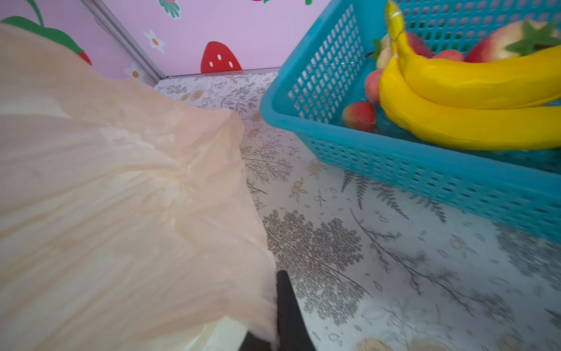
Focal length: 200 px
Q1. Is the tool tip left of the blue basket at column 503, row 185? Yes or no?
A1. yes

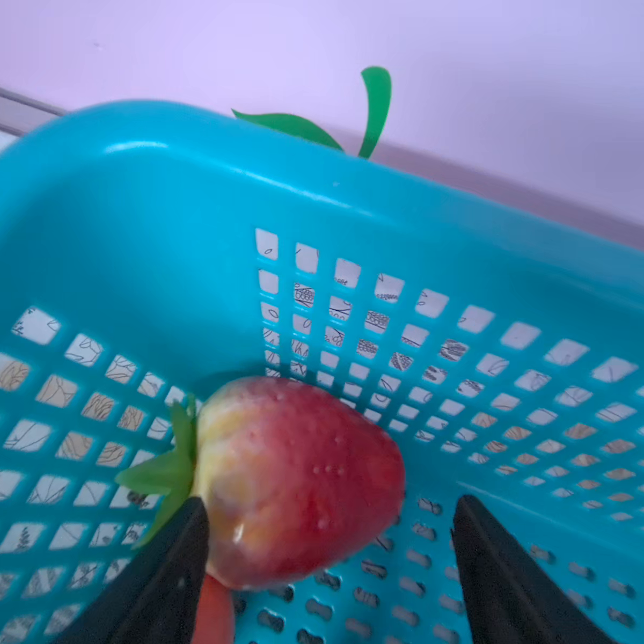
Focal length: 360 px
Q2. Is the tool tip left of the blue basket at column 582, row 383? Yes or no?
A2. yes

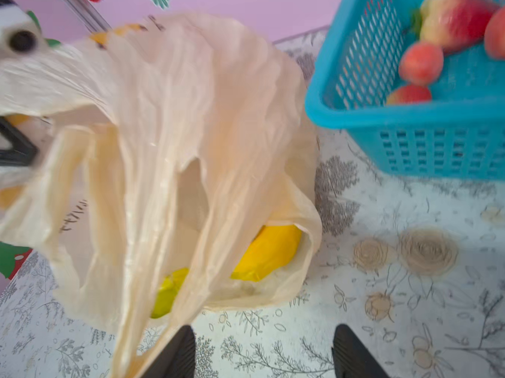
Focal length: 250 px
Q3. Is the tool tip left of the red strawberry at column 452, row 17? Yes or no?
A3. yes

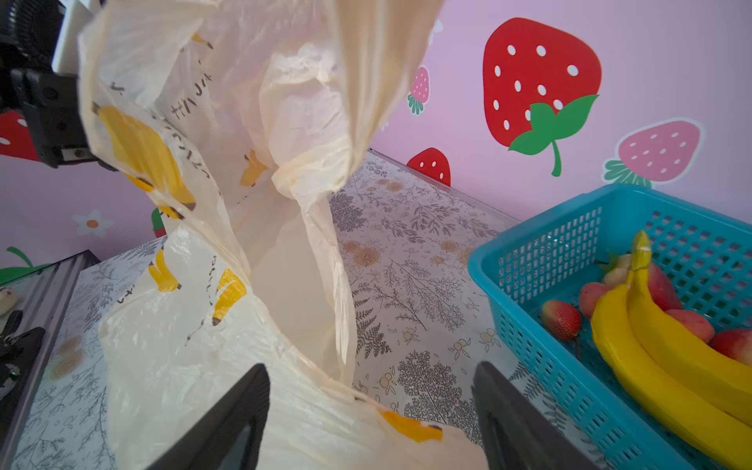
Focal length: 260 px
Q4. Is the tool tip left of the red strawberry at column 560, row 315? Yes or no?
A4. yes

